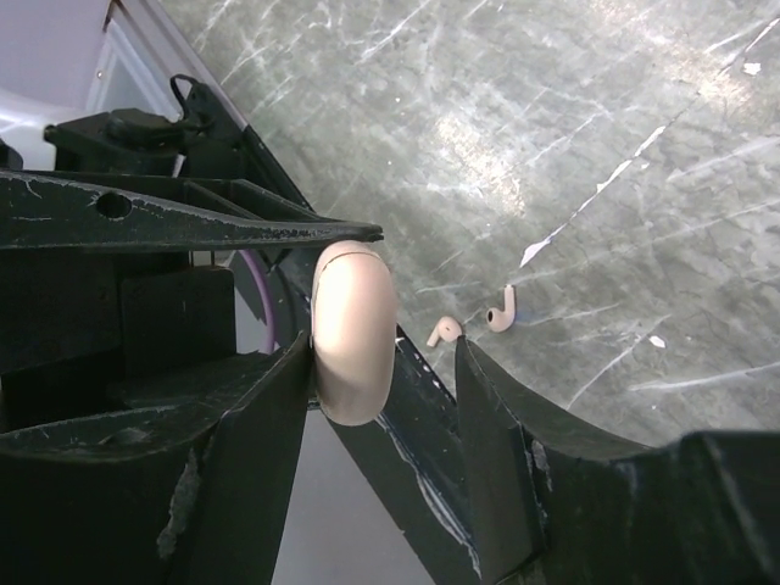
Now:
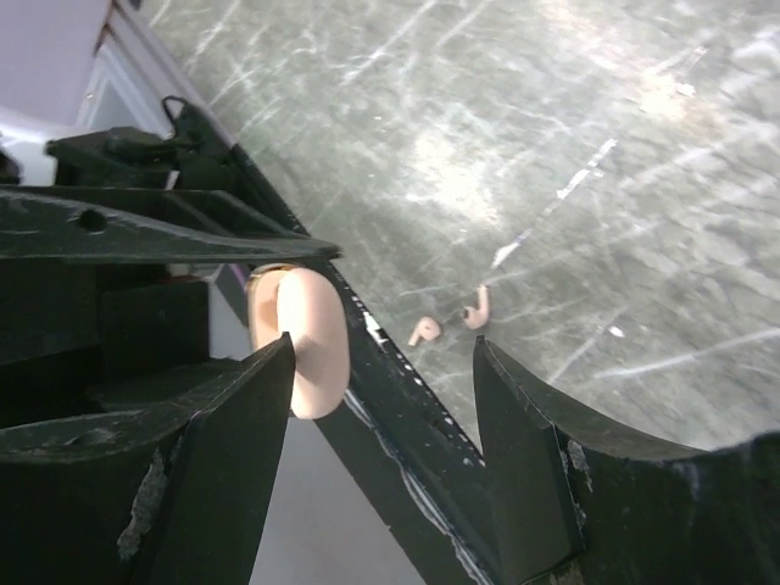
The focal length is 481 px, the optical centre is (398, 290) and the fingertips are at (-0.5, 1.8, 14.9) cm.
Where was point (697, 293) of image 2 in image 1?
[754, 302]
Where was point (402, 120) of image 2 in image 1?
[424, 101]
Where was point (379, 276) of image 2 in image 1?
[396, 270]
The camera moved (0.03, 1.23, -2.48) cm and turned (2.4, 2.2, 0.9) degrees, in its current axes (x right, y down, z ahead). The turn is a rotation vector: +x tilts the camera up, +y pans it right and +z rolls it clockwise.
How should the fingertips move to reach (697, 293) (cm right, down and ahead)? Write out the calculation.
In image 1: (754, 302)
Lens distortion: small
With the camera's turn undone = (754, 302) rotated by (-2.4, -2.2, -0.9) degrees = (727, 316)
Disparity in x = 727 - 697 = 30 px
Pixels from centre = 727 - 398 = 329 px
Depth = (focal length * move right - pixels from centre * move ahead) / disparity = (481 * 0.03 - 329 * (-2.48)) / 30 = (14.43 - (-815.92)) / 30 = 830.35 / 30 = 27.7 cm
Right of the camera ≈ 17.4 cm
Down from the camera ≈ 0.2 cm
From the fingertips = (right, down, depth) - fingertips = (17.4, 0.2, 27.7) - (-0.5, 1.8, 14.9) = (17.9, -1.6, 12.8) cm
Between the fingers? no
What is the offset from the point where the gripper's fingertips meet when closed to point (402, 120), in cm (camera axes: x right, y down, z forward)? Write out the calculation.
In image 1: (424, 101)
Lens distortion: small
With the camera's turn undone = (424, 101) rotated by (-2.4, -2.2, -0.9) degrees = (402, 124)
Disparity in y = 124 - 120 = 4 px, too small to triangulate
Depth by eye ≈ 36.3 cm
Right of the camera = (x - centre x) * depth / focal length = (402 - 398) * 36.3 / 481 = 0.3 cm
Down from the camera = (y - centre y) * depth / focal length = (120 - 290) * 36.3 / 481 = -12.8 cm
From the fingertips = (right, down, depth) - fingertips = (0.3, -12.8, 36.3) - (-0.5, 1.8, 14.9) = (0.8, -14.6, 21.4) cm
Between the fingers? no
